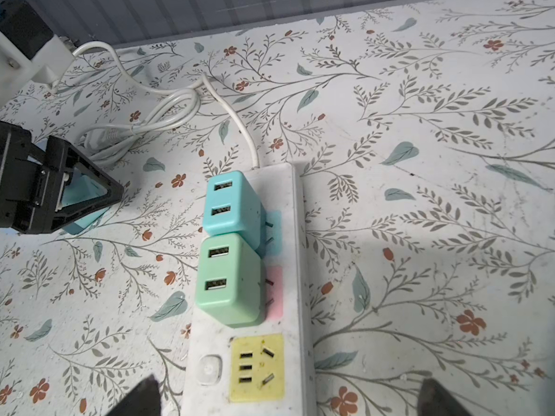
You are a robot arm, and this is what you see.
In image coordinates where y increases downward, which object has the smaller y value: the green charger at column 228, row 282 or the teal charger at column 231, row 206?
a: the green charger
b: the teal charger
b
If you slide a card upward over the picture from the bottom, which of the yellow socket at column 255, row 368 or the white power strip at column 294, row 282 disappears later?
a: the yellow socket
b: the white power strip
b
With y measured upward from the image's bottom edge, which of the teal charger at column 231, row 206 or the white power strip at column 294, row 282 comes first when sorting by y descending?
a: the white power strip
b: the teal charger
b
